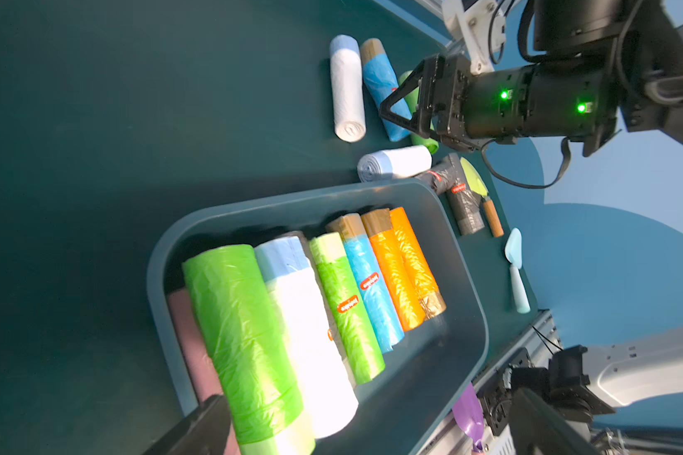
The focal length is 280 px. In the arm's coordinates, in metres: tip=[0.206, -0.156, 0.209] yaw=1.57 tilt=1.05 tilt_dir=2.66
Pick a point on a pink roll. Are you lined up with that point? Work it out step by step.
Pink roll: at (204, 378)
Where the gripper would land if lowered vertically: (255, 385)
Error right in the picture ≈ -0.022 m
Error up in the picture ≈ 0.004 m
Picture right, in the arm's axes = (cos(yaw), sin(yaw)) = (cos(1.57), sin(1.57)) = (0.001, 1.000)
Picture up, in the arm's axes = (-sin(yaw), cos(yaw)) = (-1.000, 0.001)
Move = error right · picture right + error up · picture up = -0.022 · (0.001, 1.000) + 0.004 · (-1.000, 0.001) = (-0.004, -0.022) m
Goal = tip + move = (0.206, -0.156) + (-0.004, -0.022) = (0.202, -0.178) m
Length of the move = √((-0.004)² + (-0.022)²) = 0.022 m
Lined up (within 0.02 m)? 0.022 ≥ 0.02, so no
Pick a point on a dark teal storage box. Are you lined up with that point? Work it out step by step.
Dark teal storage box: at (436, 359)
Where the gripper would land if lowered vertically: (255, 385)
Error right in the picture ≈ 0.266 m
Error up in the picture ≈ 0.019 m
Picture right, in the arm's axes = (cos(yaw), sin(yaw)) = (cos(1.57), sin(1.57)) = (0.001, 1.000)
Picture up, in the arm's axes = (-sin(yaw), cos(yaw)) = (-1.000, 0.001)
Move = error right · picture right + error up · picture up = 0.266 · (0.001, 1.000) + 0.019 · (-1.000, 0.001) = (-0.019, 0.266) m
Goal = tip + move = (0.206, -0.156) + (-0.019, 0.266) = (0.187, 0.110) m
Length of the move = √((-0.019)² + 0.266²) = 0.267 m
Lined up (within 0.02 m)? 0.267 ≥ 0.02, so no
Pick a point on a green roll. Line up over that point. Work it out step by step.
Green roll: at (343, 293)
Where the gripper would land if lowered vertically: (255, 385)
Error right in the picture ≈ 0.088 m
Error up in the picture ≈ 0.073 m
Picture right, in the arm's axes = (cos(yaw), sin(yaw)) = (cos(1.57), sin(1.57)) = (0.001, 1.000)
Picture up, in the arm's axes = (-sin(yaw), cos(yaw)) = (-1.000, 0.001)
Move = error right · picture right + error up · picture up = 0.088 · (0.001, 1.000) + 0.073 · (-1.000, 0.001) = (-0.073, 0.088) m
Goal = tip + move = (0.206, -0.156) + (-0.073, 0.088) = (0.133, -0.068) m
Length of the move = √((-0.073)² + 0.088²) = 0.114 m
Already lined up (within 0.02 m)? 0.114 ≥ 0.02, so no
